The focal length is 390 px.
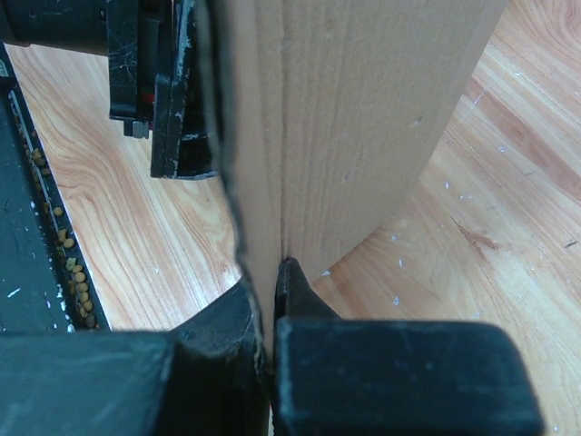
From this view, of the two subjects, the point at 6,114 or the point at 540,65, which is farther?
the point at 6,114

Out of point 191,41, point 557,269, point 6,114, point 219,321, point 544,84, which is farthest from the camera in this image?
point 6,114

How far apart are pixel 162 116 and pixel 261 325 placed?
8.8cm

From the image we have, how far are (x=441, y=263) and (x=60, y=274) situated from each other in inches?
9.06

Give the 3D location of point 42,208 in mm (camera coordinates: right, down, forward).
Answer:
(-170, -6, 266)

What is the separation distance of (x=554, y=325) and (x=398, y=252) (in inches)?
3.29

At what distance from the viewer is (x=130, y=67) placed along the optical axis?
0.144 metres

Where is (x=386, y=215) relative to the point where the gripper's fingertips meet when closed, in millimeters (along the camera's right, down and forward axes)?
(58, -18, 68)

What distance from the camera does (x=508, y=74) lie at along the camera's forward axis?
0.245 metres

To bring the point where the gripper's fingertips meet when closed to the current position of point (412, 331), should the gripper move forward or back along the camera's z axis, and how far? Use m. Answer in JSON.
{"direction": "back", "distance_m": 0.116}

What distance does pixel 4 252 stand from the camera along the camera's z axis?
25.4cm

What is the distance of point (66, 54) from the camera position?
0.312 metres

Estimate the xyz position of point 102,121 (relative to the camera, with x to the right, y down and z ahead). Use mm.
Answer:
(-136, -70, 281)

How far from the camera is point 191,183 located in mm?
252

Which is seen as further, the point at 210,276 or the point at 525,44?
the point at 525,44

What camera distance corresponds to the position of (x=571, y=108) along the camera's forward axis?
231 mm

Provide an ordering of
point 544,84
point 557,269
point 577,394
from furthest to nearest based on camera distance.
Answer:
1. point 544,84
2. point 557,269
3. point 577,394

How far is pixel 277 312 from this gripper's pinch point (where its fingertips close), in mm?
58

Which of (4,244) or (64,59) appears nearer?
(4,244)

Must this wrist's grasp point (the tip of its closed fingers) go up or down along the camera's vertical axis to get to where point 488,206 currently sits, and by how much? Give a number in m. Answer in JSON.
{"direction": "up", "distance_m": 0.024}

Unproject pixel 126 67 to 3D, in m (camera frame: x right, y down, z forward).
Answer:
(-0.061, -0.056, 0.144)

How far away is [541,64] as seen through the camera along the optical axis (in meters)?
0.245

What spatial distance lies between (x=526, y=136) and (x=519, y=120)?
12 mm

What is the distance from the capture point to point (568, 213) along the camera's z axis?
0.210 metres

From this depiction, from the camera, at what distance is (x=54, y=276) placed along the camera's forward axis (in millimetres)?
244

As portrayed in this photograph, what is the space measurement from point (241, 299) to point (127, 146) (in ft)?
0.694

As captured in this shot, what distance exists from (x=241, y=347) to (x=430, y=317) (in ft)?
0.537
